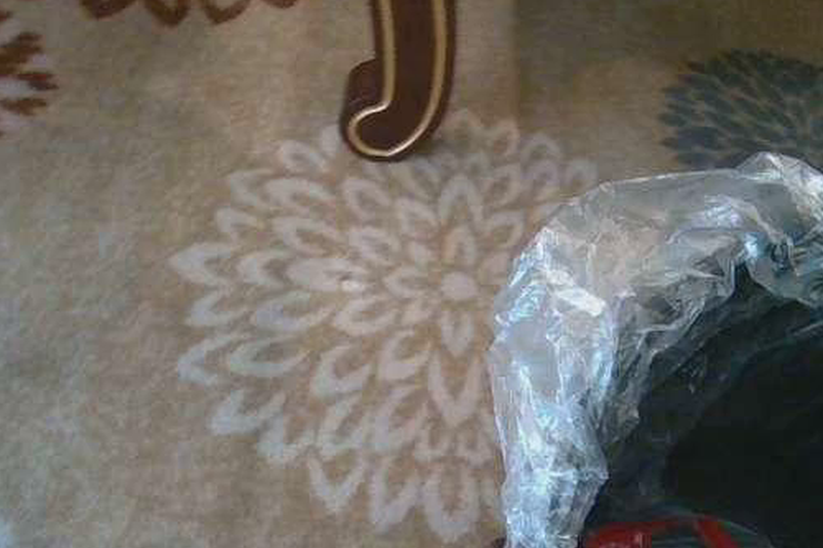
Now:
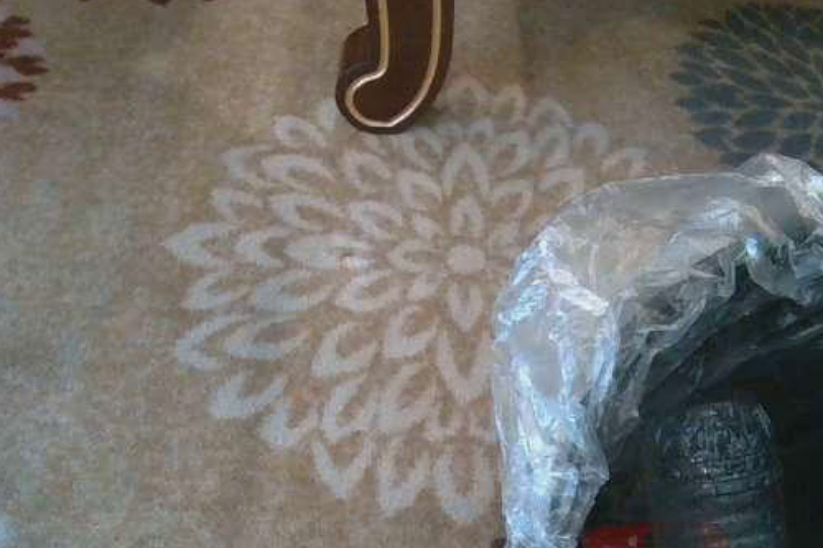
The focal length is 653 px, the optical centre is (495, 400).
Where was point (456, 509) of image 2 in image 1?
[443, 526]
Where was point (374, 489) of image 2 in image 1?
[366, 505]
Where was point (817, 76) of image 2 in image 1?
[793, 123]
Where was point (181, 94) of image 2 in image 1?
[189, 115]
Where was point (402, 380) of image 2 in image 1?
[394, 402]
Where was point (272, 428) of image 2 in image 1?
[270, 444]
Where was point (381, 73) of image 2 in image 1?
[385, 104]
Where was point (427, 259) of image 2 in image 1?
[421, 285]
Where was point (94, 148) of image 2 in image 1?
[103, 165]
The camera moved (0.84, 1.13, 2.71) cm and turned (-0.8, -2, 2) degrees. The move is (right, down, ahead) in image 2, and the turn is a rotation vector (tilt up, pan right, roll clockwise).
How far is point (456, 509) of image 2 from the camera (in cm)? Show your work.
In image 1: (443, 526)
Lens distortion: small
With the camera's turn undone = (443, 526) rotated by (0.8, 2, -2) degrees = (470, 518)
Parallax in x = 470 − 456 = 14 px
Pixels from centre = 470 − 495 = -25 px
Depth = (focal length × move right − pixels from centre × move ahead) ÷ parallax = (653 × 0.84 − (-25) × 2.71) ÷ 14 = (548.52 − (-67.75)) ÷ 14 = 616.27 ÷ 14 = 44.0 cm
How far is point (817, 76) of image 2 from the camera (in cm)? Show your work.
In image 1: (793, 123)
Lens distortion: small
With the camera's turn undone = (793, 123) rotated by (0.8, 2, -2) degrees = (813, 97)
Parallax in y = 97 − 76 = 21 px
Pixels from centre = 97 − 400 = -303 px
Depth = (focal length × move down − pixels from centre × move ahead) ÷ parallax = (653 × 1.13 − (-303) × 2.71) ÷ 21 = (737.89 − (-821.13)) ÷ 21 = 1559.02 ÷ 21 = 74.2 cm
